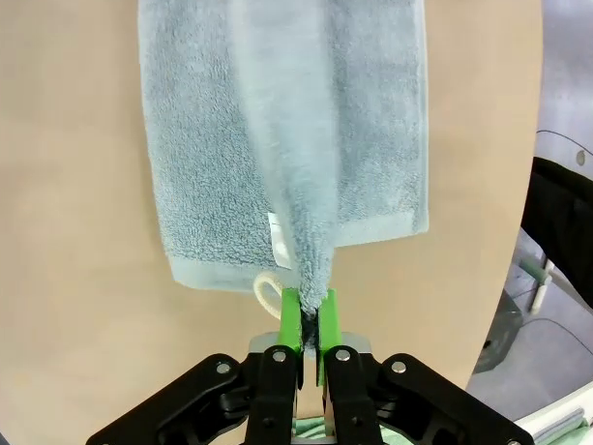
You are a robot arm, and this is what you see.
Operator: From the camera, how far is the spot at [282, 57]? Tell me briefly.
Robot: Looking through the camera, the spot at [282, 57] is about 18.8 cm away.
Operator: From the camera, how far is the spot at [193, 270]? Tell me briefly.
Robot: Looking through the camera, the spot at [193, 270] is about 22.7 cm away.
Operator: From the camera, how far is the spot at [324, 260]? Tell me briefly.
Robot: Looking through the camera, the spot at [324, 260] is about 14.6 cm away.
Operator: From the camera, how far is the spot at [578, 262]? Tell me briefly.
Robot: Looking through the camera, the spot at [578, 262] is about 61.1 cm away.
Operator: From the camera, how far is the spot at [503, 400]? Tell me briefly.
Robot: Looking through the camera, the spot at [503, 400] is about 185.5 cm away.
